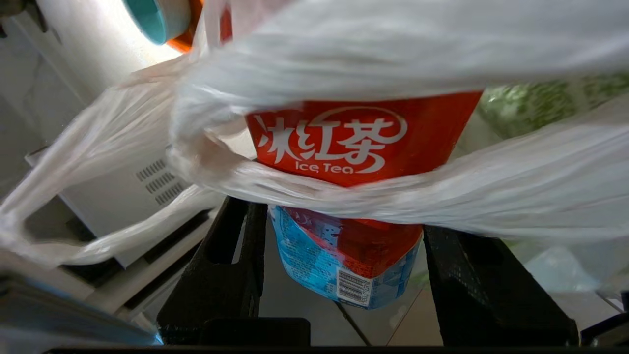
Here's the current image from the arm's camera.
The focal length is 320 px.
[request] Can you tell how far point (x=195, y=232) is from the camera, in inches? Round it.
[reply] About 36 in
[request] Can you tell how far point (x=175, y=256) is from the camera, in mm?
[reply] About 868 mm
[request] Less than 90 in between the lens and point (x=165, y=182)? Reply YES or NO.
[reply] YES
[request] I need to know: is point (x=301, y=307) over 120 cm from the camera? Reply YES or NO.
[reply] NO
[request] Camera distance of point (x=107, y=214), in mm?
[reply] About 822 mm
